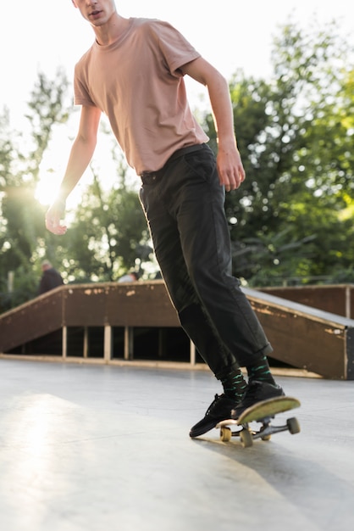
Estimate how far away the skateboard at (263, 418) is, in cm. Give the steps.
Edge pixels: (216, 427), (299, 404)
Physical size: about 29.5 cm
Apparent size = sqrt((299 - 216)^2 + (427 - 404)^2) = 86 px
Focal length: about 690 px
Distance from the camera = focal length * physical size / apparent size = 690 * 29.5 / 86 = 236.7 cm
